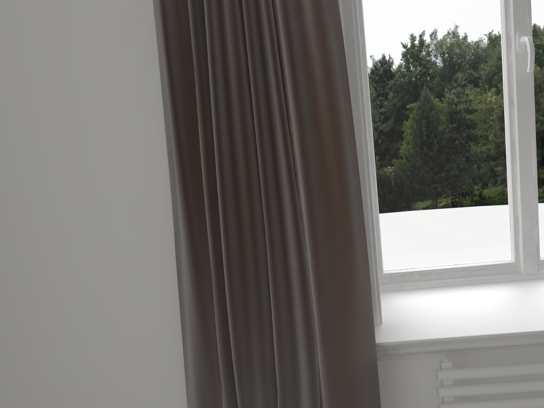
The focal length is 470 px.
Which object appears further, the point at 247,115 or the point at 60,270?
the point at 60,270

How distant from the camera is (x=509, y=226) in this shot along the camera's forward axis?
164 centimetres

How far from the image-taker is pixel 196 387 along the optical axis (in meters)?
1.29

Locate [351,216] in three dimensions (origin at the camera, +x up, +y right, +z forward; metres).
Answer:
(-0.03, 0.20, 1.18)

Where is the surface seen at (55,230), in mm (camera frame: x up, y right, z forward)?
(-76, -627, 1365)

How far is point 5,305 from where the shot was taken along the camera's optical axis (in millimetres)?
1405

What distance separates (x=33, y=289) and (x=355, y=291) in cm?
94

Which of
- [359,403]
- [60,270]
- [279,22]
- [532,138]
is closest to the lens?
[279,22]

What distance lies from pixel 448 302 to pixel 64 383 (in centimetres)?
121

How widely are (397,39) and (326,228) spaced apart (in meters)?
0.79

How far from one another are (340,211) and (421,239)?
61 cm

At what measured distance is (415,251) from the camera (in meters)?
1.67

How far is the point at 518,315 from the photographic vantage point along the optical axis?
1.34 metres

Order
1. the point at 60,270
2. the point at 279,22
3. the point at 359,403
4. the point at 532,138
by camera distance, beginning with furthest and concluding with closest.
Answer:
the point at 532,138
the point at 60,270
the point at 359,403
the point at 279,22

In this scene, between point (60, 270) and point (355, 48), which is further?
point (60, 270)

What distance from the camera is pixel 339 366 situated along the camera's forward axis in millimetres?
1207

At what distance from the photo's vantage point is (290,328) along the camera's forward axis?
123 cm

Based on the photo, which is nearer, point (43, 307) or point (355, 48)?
point (355, 48)

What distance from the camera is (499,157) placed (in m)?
1.61

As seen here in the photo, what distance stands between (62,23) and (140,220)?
578 mm

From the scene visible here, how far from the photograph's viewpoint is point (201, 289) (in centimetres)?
124

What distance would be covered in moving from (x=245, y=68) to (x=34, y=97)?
61 centimetres

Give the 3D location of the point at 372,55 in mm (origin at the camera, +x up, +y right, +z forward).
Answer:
(502, 340, 1592)
